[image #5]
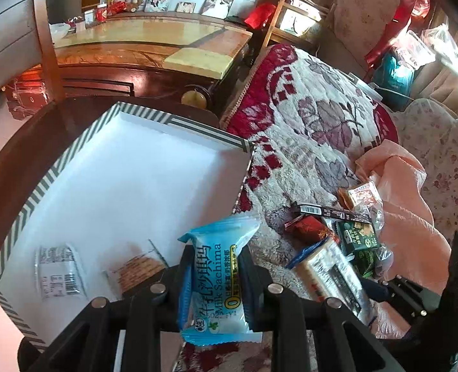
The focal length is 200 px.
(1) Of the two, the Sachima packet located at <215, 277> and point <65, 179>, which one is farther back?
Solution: point <65, 179>
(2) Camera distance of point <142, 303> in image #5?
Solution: ~6.1 cm
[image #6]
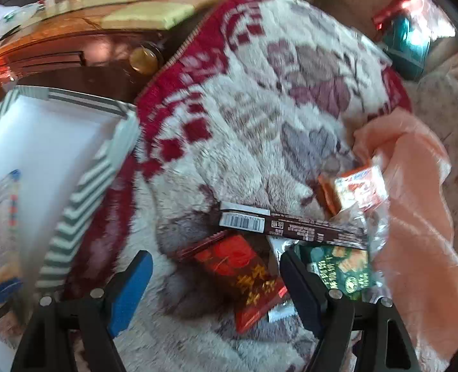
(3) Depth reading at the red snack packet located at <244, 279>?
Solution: ~10.9 cm
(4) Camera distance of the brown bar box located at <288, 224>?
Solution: ~14.3 cm
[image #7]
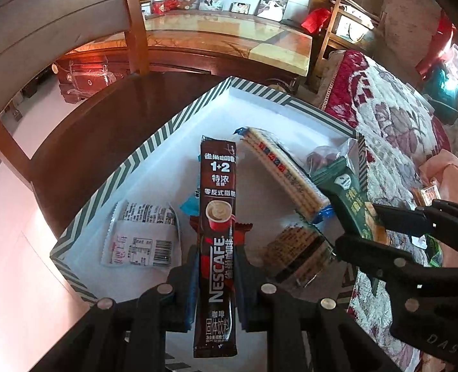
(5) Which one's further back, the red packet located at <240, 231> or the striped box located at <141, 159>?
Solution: the striped box
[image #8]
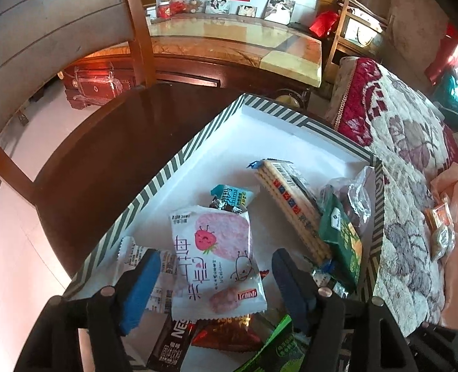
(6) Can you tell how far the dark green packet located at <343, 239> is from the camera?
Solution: ~12.9 cm
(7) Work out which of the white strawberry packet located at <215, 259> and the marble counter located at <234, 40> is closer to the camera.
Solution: the white strawberry packet
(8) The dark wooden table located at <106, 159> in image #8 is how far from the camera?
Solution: ~22.7 cm
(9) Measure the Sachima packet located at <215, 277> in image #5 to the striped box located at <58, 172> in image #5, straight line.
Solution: ~23.2 cm
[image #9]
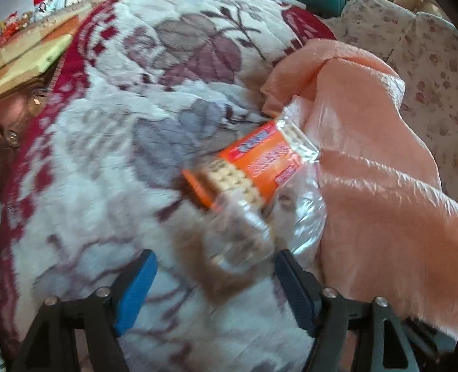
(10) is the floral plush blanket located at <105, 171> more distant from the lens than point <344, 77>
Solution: no
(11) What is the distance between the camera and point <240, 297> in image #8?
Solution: ~10.9 cm
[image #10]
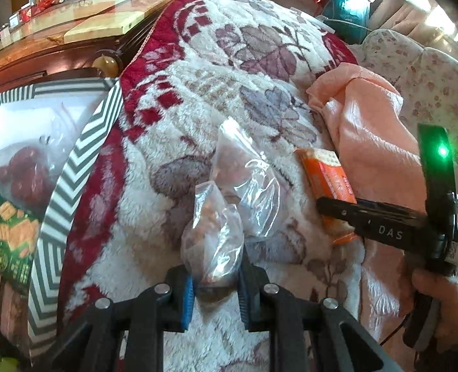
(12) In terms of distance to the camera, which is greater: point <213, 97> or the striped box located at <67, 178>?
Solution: point <213, 97>
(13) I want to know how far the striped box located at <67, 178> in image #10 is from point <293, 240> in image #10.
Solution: ~17.7 cm
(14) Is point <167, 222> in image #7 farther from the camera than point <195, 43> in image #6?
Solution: no
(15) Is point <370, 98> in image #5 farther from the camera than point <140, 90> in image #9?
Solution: yes
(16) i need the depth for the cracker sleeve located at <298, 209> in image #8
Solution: ~15.7 cm
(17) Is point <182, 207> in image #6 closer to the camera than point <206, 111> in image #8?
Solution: yes
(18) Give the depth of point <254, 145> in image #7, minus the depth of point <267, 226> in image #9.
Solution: 7.1 cm
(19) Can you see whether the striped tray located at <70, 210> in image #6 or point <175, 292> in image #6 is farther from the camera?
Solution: point <175, 292> in image #6
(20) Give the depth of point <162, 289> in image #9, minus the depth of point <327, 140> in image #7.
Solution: -15.0 cm
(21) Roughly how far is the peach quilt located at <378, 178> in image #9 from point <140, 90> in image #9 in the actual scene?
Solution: ~26.8 cm
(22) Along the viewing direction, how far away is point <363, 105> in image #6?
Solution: ~28.0 cm
